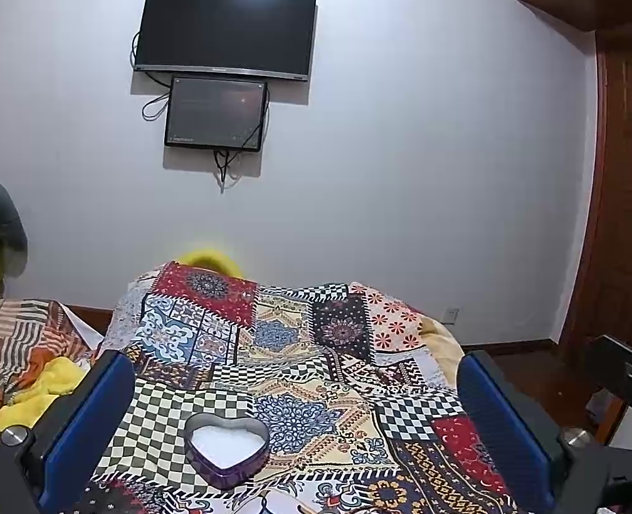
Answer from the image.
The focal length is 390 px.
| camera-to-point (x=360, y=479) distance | 0.4 m. |
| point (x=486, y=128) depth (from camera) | 1.7 m. |
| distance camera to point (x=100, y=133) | 1.4 m. |
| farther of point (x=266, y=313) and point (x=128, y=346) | Point (x=266, y=313). |
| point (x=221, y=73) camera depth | 1.4 m. |
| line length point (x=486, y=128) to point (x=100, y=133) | 1.8 m. |
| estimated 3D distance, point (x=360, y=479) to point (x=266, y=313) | 0.6 m. |
